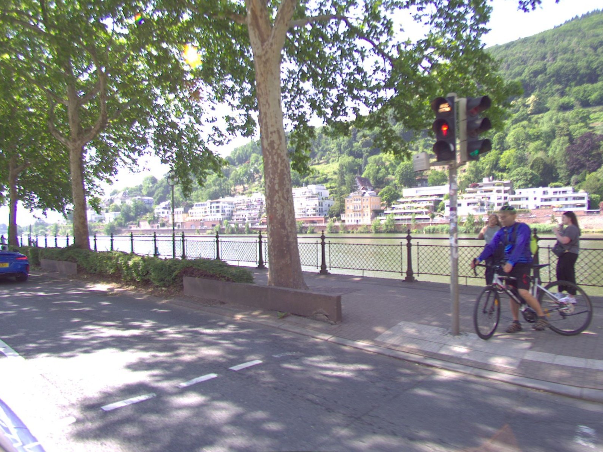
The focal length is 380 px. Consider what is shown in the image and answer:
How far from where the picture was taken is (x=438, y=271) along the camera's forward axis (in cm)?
903

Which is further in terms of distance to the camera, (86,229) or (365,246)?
(86,229)

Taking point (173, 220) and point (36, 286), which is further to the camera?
point (173, 220)

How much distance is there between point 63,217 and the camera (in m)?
31.9

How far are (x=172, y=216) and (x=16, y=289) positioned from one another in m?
6.26

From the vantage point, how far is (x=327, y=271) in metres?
11.2

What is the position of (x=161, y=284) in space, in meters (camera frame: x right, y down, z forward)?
(-3.57, 1.46, 9.57)

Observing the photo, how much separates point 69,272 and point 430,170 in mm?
13874

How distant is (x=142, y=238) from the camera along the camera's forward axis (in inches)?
744

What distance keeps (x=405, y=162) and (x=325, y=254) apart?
360 cm

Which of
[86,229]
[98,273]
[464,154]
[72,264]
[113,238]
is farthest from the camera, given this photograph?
[113,238]

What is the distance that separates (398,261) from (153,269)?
6.36 metres

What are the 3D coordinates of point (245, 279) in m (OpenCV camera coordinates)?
(-1.15, 1.08, 7.73)

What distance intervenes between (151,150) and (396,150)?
1459cm

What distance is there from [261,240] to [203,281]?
480 cm

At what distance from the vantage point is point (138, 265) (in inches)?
403

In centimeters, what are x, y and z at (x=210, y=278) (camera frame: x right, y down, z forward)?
(-204, 115, 844)

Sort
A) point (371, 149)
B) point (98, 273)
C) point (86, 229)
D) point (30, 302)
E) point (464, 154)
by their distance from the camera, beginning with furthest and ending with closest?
point (86, 229) > point (98, 273) > point (371, 149) > point (30, 302) > point (464, 154)

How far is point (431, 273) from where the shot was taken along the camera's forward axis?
9.14m

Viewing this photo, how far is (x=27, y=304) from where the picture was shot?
835cm

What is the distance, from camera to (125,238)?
20.3 m

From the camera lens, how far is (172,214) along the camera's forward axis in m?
16.0
